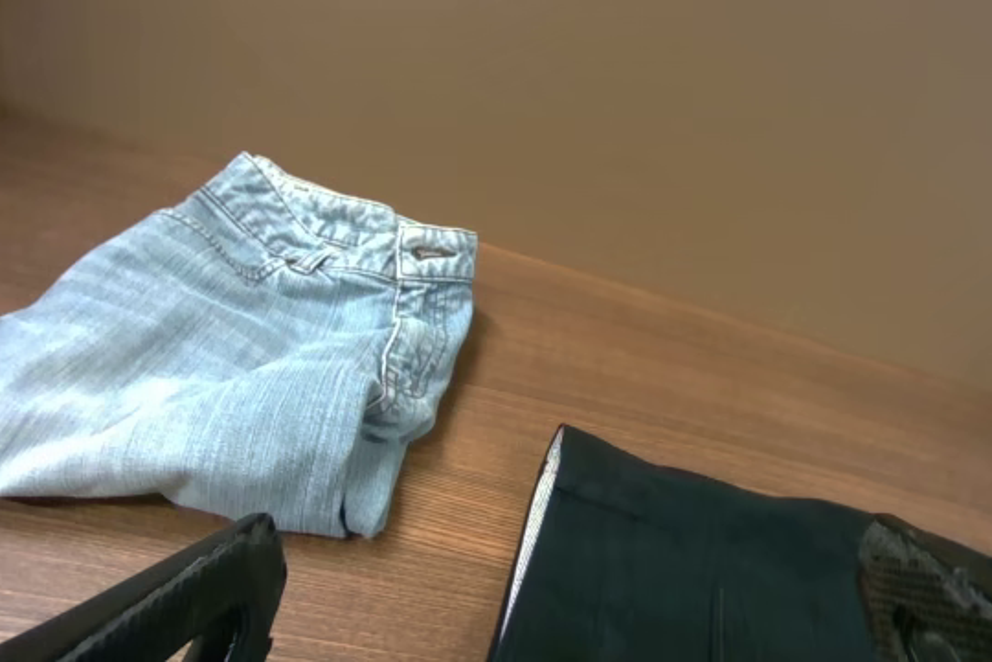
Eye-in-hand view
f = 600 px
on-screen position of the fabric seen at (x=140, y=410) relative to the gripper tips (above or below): Above
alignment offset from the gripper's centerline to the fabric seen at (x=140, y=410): Left 19.0 centimeters; down 7.2 centimeters
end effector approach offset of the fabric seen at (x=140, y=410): 14.5 centimeters
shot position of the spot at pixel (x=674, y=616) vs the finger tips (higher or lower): Lower
